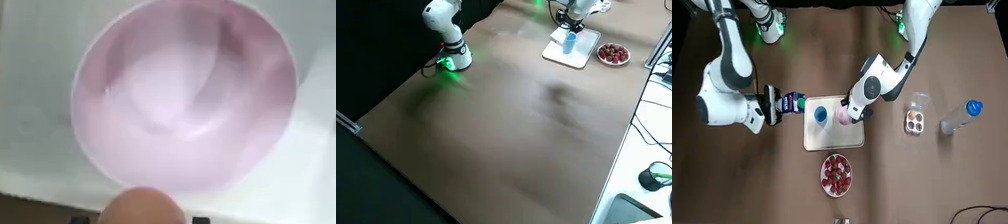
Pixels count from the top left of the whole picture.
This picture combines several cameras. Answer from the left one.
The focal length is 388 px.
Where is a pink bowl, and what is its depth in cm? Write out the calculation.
Pixel: (185, 91)
Edges: (79, 69), (289, 117)
Span in the image = √((289 - 79)² + (117 - 69)²) = 215 px
Physical span ≈ 13.4 cm
Depth = focal length · physical span / span in the image = 388 · 13.4 / 215 = 24.2 cm
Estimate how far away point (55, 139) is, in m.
0.256
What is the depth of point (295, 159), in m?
0.286
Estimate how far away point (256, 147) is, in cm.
25.5
